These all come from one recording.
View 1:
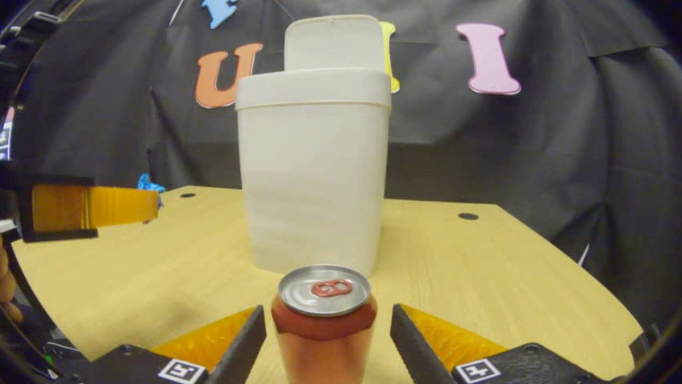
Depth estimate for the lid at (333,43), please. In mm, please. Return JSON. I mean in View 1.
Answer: {"value_mm": 420}
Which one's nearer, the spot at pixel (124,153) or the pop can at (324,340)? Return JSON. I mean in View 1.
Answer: {"value": "pop can at (324,340)"}
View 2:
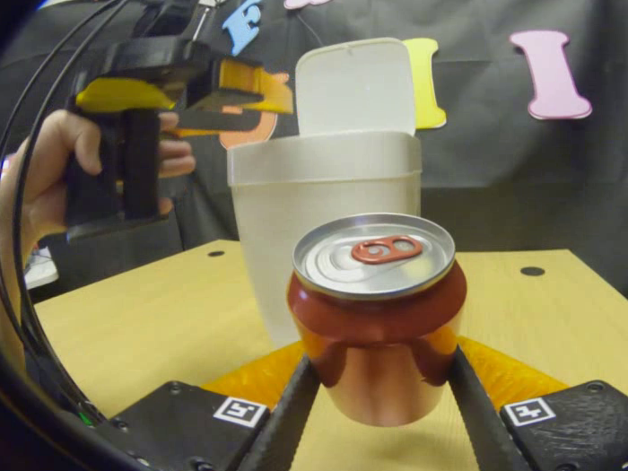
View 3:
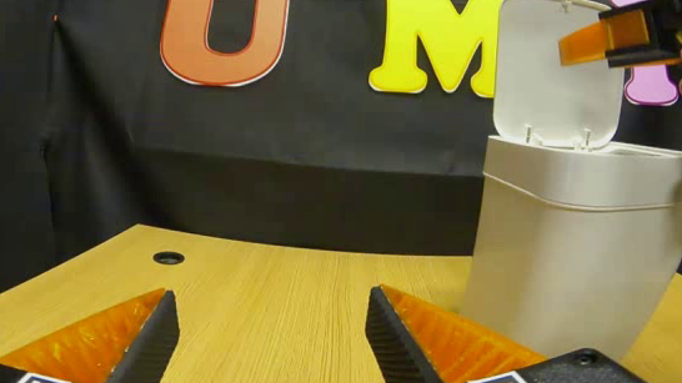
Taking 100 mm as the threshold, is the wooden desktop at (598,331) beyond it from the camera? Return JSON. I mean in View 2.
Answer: {"value": true}
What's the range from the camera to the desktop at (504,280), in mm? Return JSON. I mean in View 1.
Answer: {"value_mm": 302}
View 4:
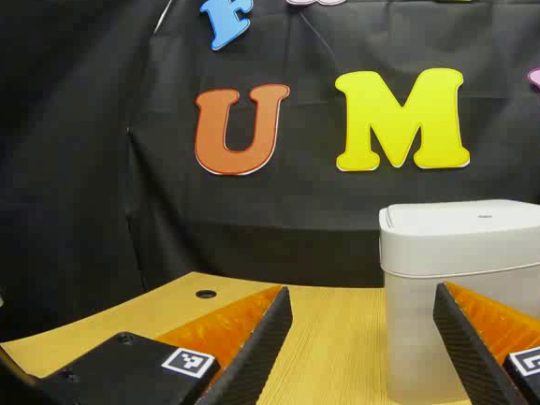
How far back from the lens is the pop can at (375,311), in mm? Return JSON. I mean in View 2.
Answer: {"value_mm": 80}
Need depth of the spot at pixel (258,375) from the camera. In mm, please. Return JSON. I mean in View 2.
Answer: {"value_mm": 109}
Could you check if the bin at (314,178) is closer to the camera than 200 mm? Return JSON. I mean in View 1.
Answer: {"value": false}
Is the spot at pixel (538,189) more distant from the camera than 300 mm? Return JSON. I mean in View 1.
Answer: {"value": true}
